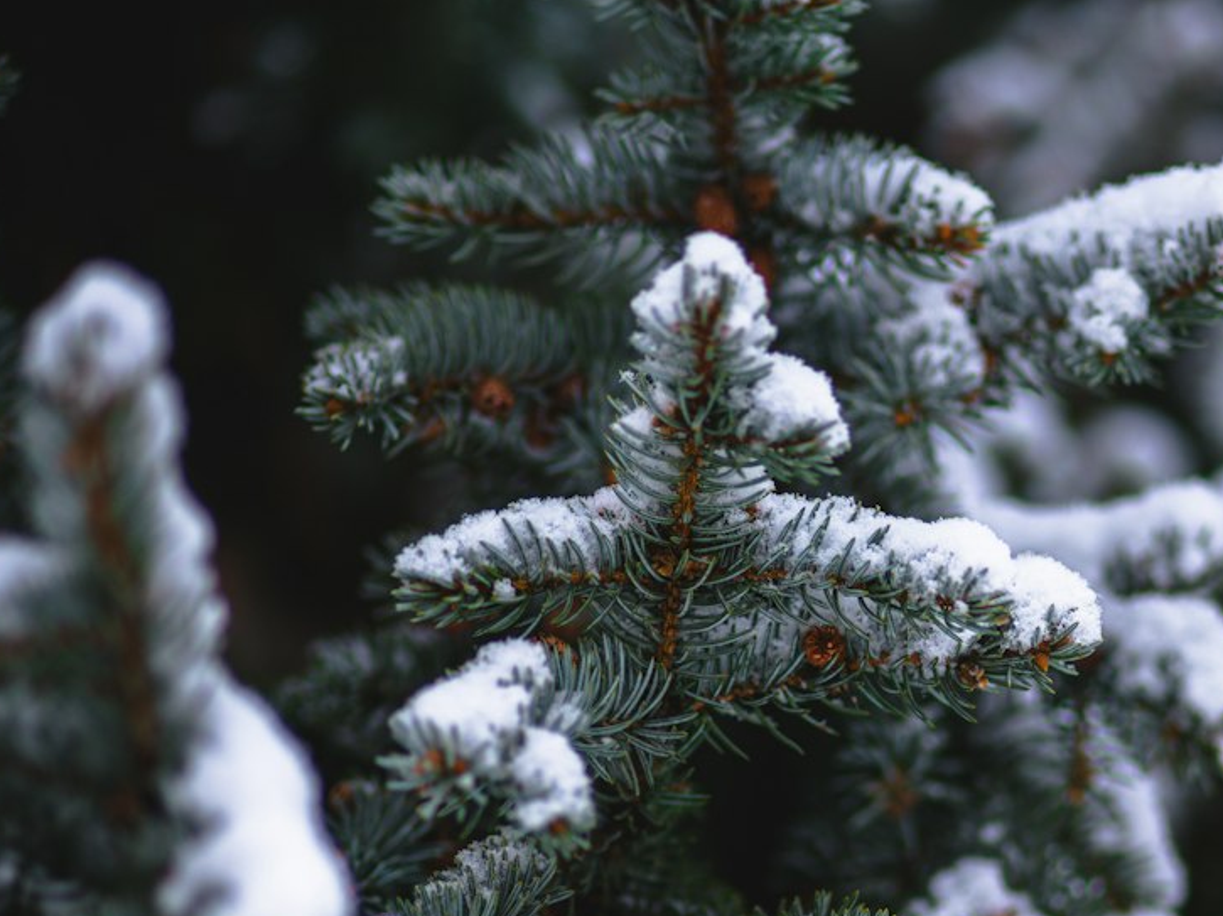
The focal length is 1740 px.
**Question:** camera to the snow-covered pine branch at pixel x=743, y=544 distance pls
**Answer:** 57.5 centimetres

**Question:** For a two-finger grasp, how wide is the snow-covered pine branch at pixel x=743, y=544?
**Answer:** 22.0 centimetres

